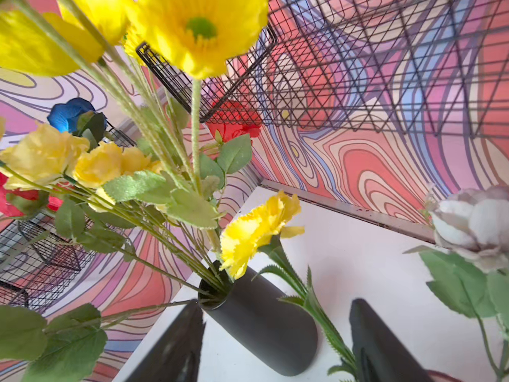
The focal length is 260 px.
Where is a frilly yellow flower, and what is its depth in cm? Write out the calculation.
Location: (247, 232)
Edges: (221, 259), (299, 204)
Apparent span = sqrt((299 - 221)^2 + (259 - 204)^2) = 95 px
Real span: about 6.7 cm
Distance = focal length * real span / apparent span = 260 * 6.7 / 95 = 18.3 cm
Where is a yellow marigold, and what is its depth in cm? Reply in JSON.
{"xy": [41, 158], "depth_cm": 20.5}
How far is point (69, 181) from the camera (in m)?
0.243
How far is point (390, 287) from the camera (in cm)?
42.8
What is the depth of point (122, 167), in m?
0.283
